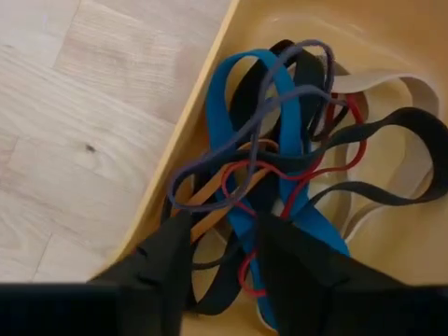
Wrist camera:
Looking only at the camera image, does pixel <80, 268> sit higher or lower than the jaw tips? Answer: lower
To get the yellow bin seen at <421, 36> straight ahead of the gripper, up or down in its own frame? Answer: up
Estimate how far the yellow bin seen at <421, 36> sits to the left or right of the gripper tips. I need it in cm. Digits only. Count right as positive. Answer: +10.4
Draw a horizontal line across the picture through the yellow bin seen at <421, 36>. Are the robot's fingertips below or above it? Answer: below
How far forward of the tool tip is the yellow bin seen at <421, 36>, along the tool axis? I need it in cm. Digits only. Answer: 6.7
